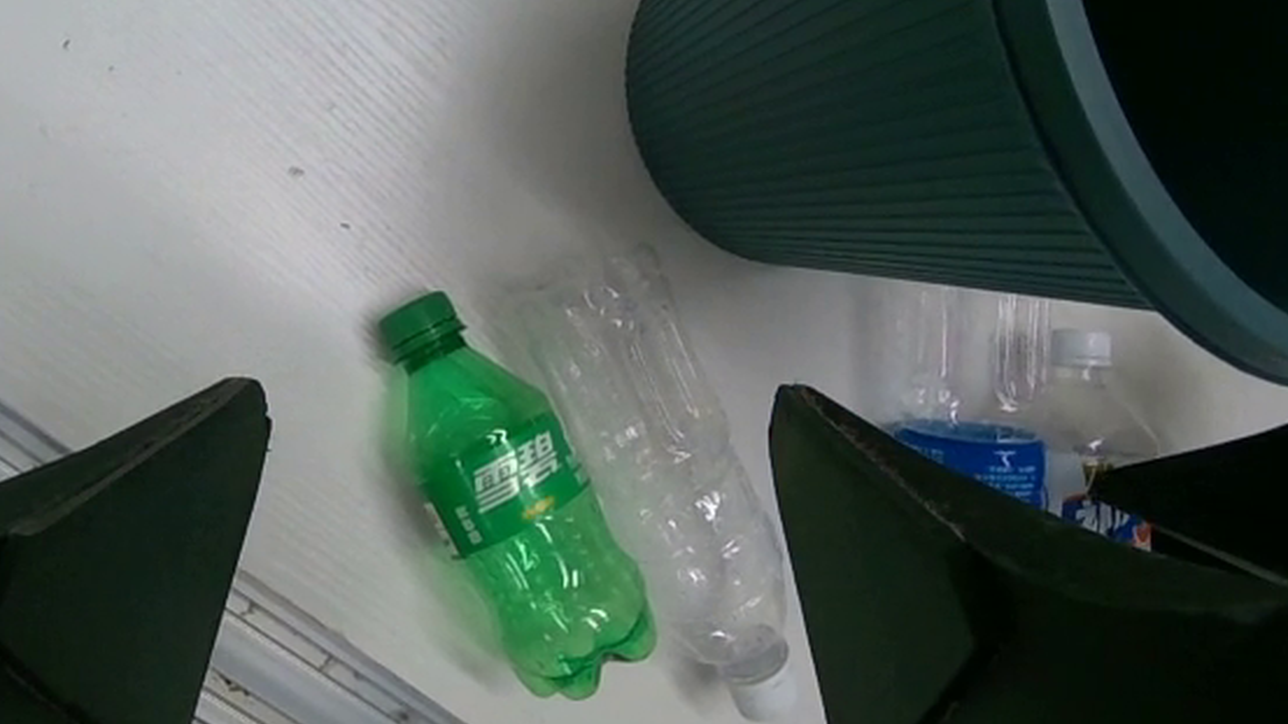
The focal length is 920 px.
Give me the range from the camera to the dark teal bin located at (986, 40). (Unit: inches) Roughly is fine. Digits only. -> 7
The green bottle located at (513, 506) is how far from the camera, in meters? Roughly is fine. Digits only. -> 0.33
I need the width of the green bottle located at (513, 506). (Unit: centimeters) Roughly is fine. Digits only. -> 6
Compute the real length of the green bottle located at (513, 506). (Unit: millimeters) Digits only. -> 155
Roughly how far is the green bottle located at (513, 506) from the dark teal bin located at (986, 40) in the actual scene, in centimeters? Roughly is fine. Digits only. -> 22
